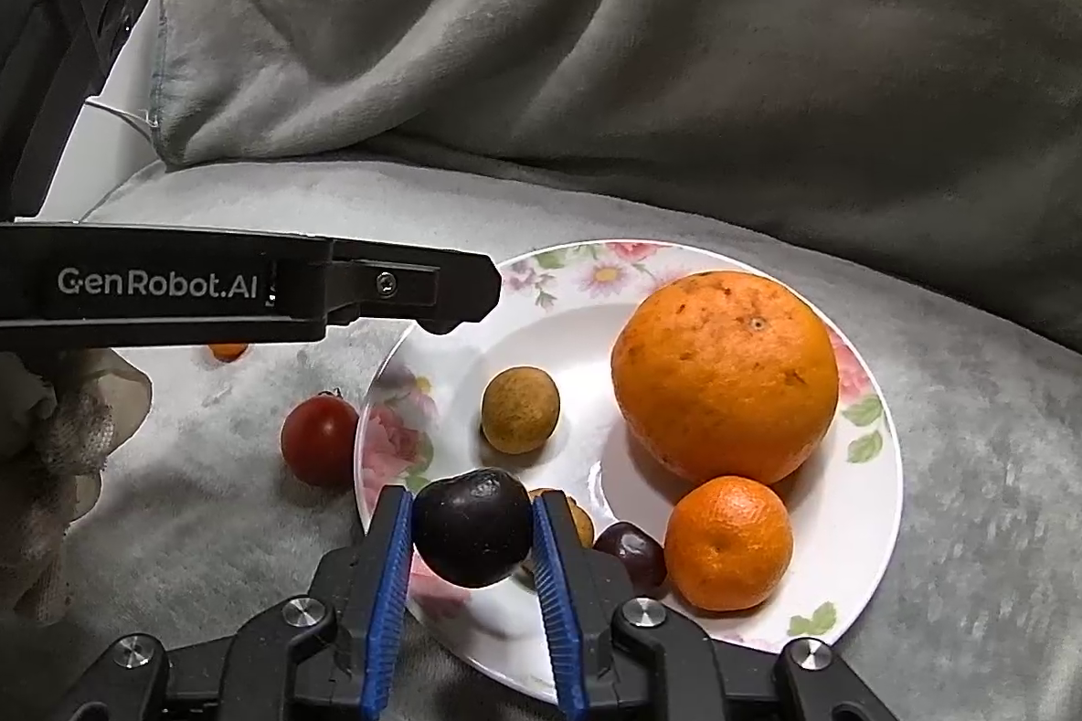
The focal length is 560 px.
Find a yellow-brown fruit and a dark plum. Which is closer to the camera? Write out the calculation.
Yellow-brown fruit: at (520, 411), depth ≈ 18.3 cm
Dark plum: at (473, 528), depth ≈ 11.3 cm
Depths: 11.3 < 18.3
Closer: dark plum
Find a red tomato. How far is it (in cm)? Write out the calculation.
Position in the image: (320, 440)
Endpoints: (313, 486), (323, 392)
Span in pixels = √((323 − 313)² + (486 − 392)²) = 95 px
Real span ≈ 3.4 cm
Distance from the camera = focal length × real span / span in pixels = 560 × 3.4 / 95 = 20.0 cm
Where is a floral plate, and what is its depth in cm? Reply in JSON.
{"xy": [876, 479], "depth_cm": 14.0}
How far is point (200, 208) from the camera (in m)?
0.371
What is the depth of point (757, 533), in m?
0.125
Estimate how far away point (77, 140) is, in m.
0.389
